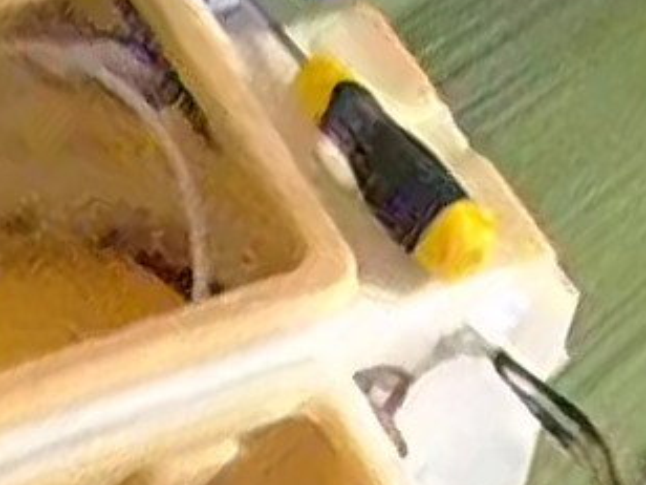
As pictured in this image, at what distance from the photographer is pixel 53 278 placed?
2.407 ft

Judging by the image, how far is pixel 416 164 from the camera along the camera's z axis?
517mm

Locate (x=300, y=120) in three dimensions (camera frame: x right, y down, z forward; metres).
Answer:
(-0.008, -0.044, 0.546)

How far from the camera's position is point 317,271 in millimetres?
501

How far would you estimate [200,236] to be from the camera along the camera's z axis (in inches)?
22.40

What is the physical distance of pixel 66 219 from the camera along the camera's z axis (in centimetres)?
71.7

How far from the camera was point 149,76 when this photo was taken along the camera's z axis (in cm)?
60.6

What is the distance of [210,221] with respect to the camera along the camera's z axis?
55.5 centimetres

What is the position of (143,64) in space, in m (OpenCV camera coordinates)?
(-0.072, -0.071, 0.607)

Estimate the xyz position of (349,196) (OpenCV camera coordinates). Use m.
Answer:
(0.009, -0.016, 0.514)

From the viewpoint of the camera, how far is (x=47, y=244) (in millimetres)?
724

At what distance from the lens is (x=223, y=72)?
55.2 cm
